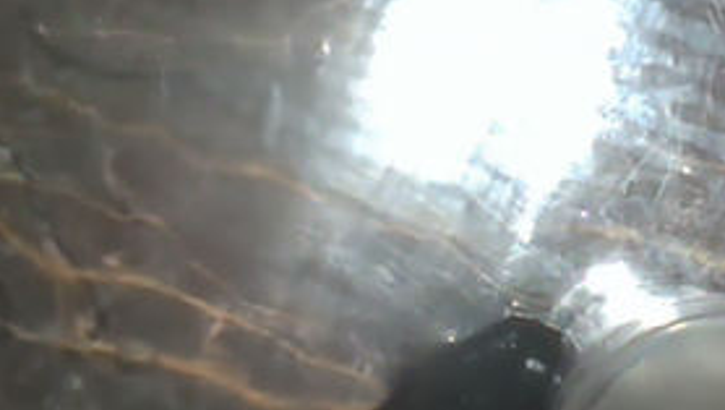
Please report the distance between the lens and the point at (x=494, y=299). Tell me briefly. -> The depth is 26.8 centimetres.
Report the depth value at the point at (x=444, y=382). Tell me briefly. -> Close to 25.5 centimetres.
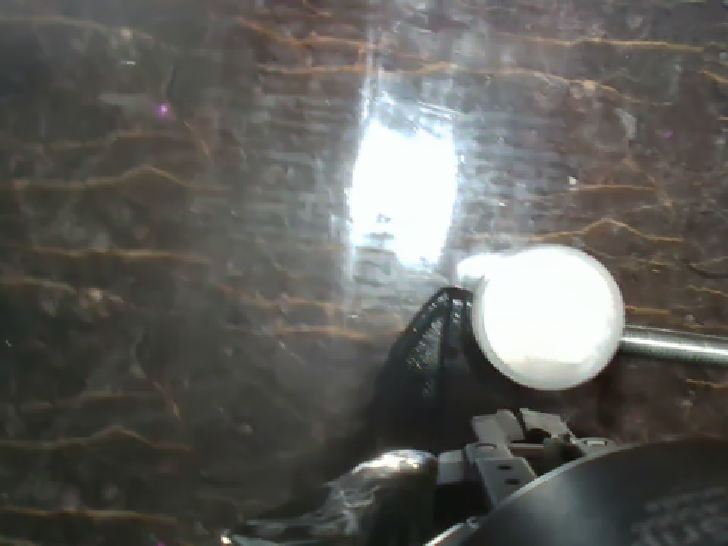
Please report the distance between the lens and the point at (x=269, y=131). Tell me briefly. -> The depth is 40.4 centimetres.
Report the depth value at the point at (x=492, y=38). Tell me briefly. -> Close to 40.3 centimetres.
